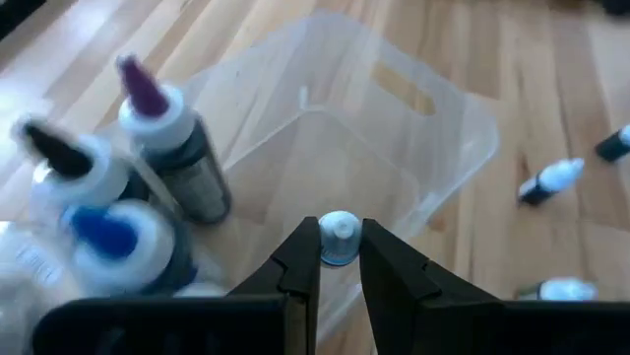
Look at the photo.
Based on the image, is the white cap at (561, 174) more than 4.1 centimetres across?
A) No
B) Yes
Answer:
A
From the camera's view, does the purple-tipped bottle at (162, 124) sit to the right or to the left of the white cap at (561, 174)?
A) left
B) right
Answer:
A
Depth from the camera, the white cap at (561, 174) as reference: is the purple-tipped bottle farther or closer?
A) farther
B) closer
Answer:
B
